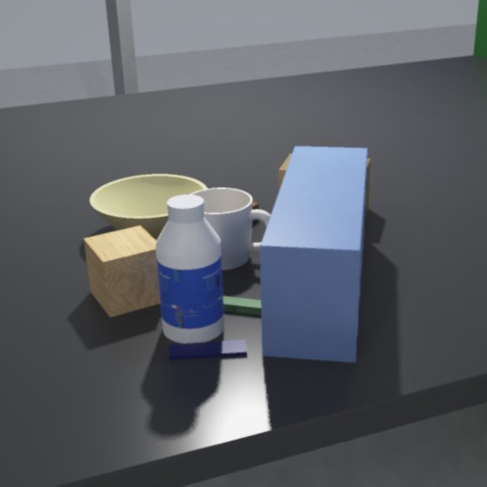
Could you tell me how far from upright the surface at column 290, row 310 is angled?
around 0°
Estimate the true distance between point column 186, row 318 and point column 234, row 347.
around 47 millimeters
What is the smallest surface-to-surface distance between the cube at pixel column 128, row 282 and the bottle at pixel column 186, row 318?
around 27 millimeters
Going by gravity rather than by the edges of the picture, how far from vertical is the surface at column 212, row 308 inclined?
around 0°
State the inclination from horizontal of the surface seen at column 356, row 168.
around 0°
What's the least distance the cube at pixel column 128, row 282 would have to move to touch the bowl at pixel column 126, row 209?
around 44 millimeters
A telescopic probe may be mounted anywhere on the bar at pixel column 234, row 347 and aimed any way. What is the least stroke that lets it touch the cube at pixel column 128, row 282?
around 75 millimeters
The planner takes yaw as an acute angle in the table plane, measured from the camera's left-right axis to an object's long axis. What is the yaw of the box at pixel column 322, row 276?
around 80°
